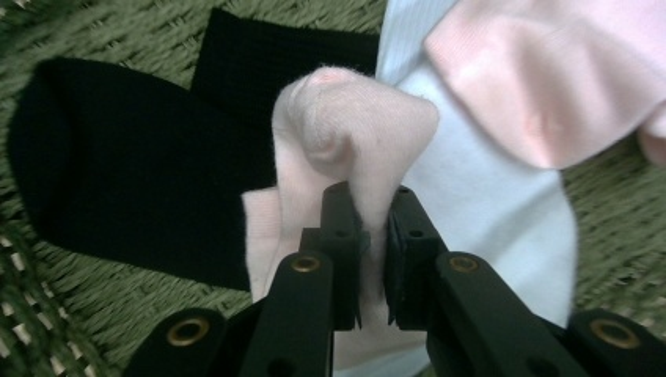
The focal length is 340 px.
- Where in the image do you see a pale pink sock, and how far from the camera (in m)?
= <346, 124>, 0.091 m
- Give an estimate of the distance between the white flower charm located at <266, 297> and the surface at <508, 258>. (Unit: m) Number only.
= white flower charm not found
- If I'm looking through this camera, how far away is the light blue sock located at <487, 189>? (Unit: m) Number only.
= 0.138
